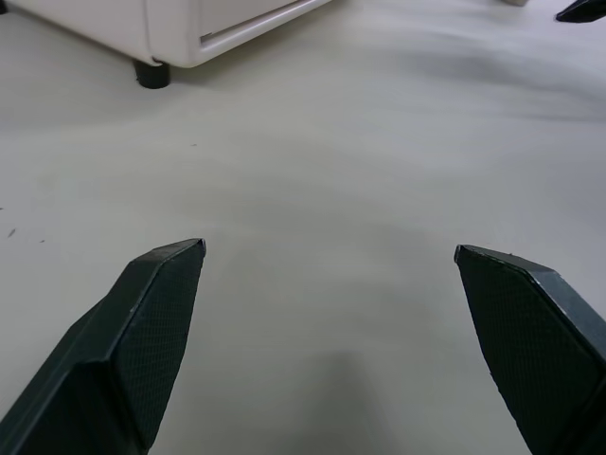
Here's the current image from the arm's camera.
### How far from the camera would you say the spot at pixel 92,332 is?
approximately 5.9 cm

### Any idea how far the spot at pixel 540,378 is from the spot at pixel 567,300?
approximately 1.5 cm

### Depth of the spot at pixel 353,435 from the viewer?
approximately 9.7 cm

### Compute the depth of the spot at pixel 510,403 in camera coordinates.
approximately 7.3 cm

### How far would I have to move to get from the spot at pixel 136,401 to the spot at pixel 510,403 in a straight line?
approximately 7.1 cm

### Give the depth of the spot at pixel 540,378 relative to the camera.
approximately 6.6 cm

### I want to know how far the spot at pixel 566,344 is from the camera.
approximately 6.1 cm

